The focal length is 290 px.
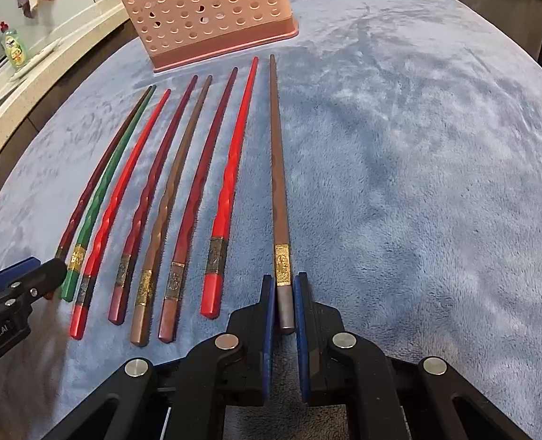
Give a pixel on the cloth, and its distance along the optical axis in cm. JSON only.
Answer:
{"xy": [449, 178], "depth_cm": 13.3}

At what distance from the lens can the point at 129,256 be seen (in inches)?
5.98

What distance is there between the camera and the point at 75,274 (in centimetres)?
15.8

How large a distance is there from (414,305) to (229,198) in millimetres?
106

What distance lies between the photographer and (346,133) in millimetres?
168

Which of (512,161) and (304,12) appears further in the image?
(304,12)

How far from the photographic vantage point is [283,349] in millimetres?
111

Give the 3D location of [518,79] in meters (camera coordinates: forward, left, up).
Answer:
(0.169, -0.222, 0.126)

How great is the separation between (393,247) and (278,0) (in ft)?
0.90

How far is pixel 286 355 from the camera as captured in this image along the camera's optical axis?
0.357 ft

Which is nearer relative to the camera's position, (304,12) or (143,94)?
(143,94)

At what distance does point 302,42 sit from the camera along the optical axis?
0.26 metres

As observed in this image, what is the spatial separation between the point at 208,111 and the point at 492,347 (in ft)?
0.79

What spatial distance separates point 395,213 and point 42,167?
1.198 feet

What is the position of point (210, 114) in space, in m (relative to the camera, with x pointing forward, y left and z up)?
(0.218, 0.049, 0.083)

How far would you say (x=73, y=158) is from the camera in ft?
0.82

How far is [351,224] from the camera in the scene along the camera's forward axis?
0.13 meters

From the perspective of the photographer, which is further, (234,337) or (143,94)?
(143,94)
